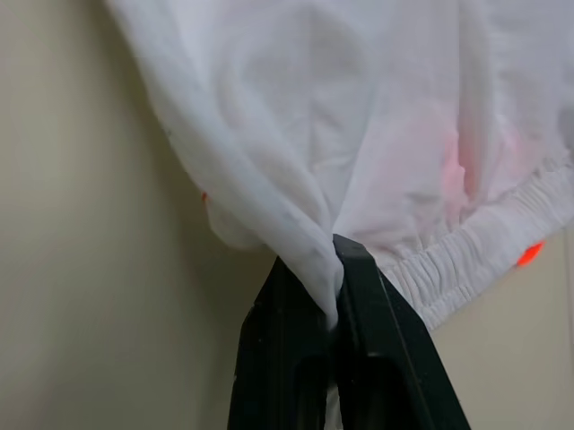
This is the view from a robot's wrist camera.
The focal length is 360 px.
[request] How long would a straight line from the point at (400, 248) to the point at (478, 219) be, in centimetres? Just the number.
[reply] 3.6
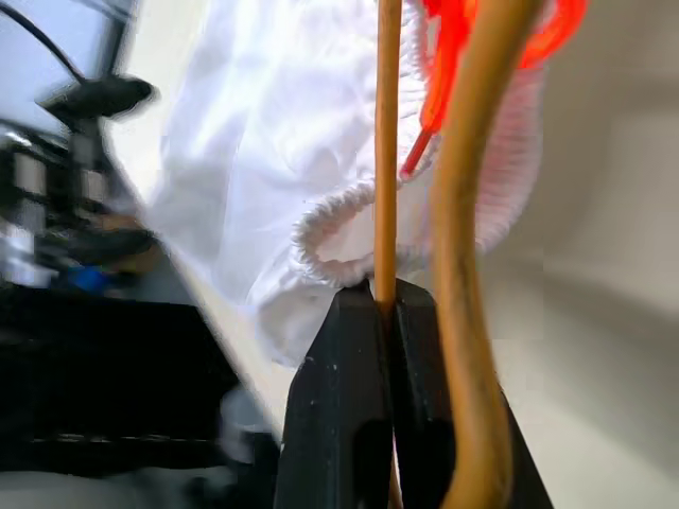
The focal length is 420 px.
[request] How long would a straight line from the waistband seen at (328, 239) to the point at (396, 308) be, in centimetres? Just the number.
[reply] 2.3
